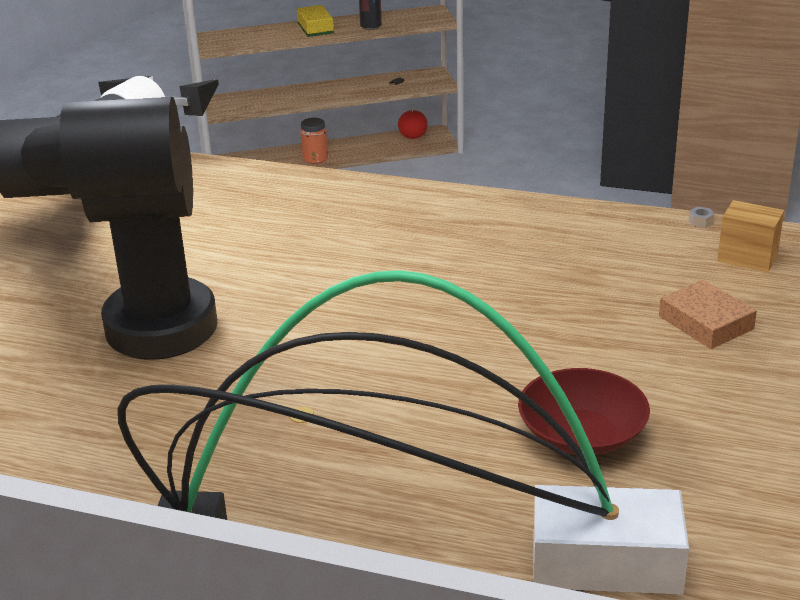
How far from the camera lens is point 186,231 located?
5.037 ft

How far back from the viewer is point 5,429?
1218mm

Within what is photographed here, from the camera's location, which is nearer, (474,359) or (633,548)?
(633,548)

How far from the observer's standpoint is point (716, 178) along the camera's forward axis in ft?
9.572

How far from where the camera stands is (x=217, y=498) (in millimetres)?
1073

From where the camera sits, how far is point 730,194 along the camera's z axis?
9.605 ft

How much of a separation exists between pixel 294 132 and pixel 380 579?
2.676 metres

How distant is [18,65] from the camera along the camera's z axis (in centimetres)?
382.2

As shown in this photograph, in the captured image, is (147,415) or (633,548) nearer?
(633,548)

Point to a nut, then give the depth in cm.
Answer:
(701, 217), 149.6 cm

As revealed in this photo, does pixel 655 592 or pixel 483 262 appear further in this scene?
pixel 483 262

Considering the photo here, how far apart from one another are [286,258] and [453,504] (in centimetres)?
46.4

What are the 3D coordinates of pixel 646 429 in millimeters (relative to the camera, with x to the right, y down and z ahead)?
(229, 120, 1187)

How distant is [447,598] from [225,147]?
2.646 metres

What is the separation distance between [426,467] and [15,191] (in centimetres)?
60.5

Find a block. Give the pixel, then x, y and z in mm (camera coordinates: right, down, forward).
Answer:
(750,235), at (385, -71, 1401)

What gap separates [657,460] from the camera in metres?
1.149

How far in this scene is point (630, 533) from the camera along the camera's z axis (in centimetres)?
99.4

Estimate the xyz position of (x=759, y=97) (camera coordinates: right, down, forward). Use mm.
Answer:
(784, -442, 2787)
